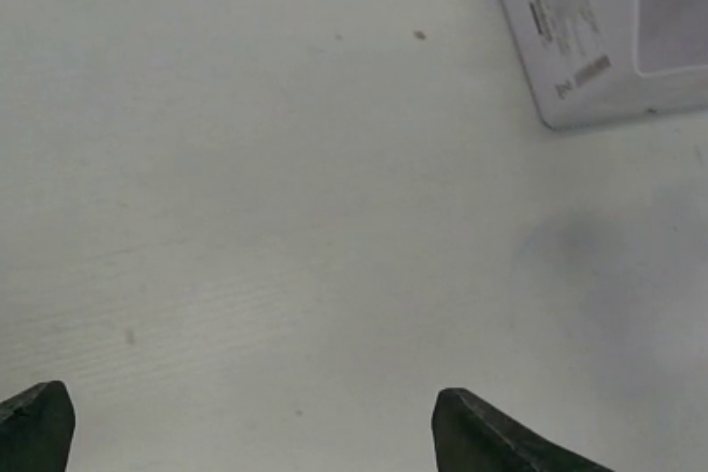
tool tip to the white organiser box located at <621, 41>:
33.5 centimeters
